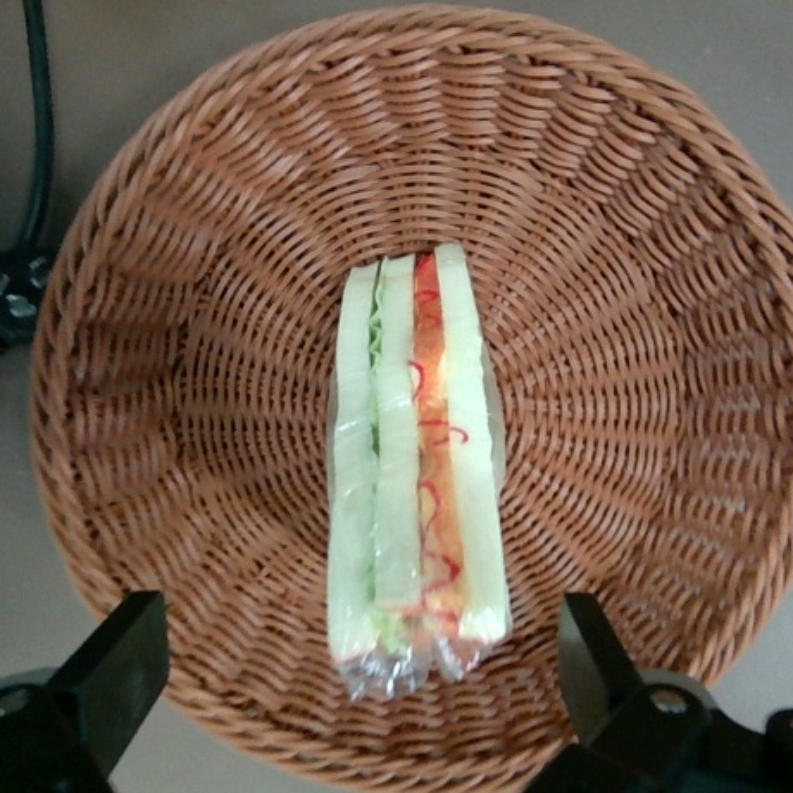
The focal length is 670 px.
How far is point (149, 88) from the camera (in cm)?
28.2
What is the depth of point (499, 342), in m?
0.28
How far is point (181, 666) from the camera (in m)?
0.26
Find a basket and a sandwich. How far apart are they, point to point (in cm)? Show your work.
Basket: at (673, 311), depth ≈ 28.0 cm
Sandwich: at (418, 466), depth ≈ 20.1 cm
Gap across the image ≈ 12.1 cm
Depth gap = 28.0 - 20.1 = 7.9 cm
Straight-line distance = sqrt(gap across the image^2 + depth gap^2) = sqrt(12.1^2 + 7.9^2) = 14.5 cm
